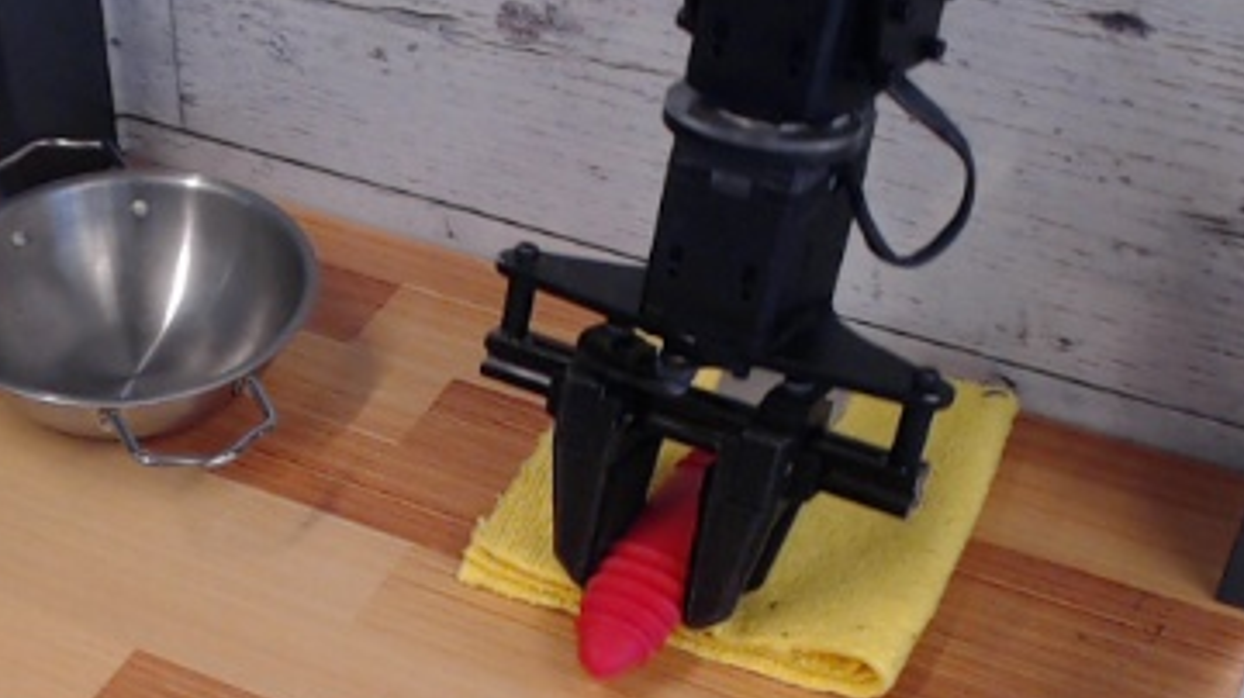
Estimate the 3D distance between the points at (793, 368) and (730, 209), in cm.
3.5
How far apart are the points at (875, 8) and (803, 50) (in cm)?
1.5
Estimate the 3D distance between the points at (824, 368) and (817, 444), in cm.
1.9
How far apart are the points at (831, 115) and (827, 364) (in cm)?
4.9
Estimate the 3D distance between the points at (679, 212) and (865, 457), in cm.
6.4
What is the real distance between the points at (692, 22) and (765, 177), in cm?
3.6
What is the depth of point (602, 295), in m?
0.443
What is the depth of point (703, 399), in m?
0.448
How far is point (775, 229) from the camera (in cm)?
41.5
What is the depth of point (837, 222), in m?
0.443
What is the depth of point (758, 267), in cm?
42.0
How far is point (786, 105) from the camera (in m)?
0.404
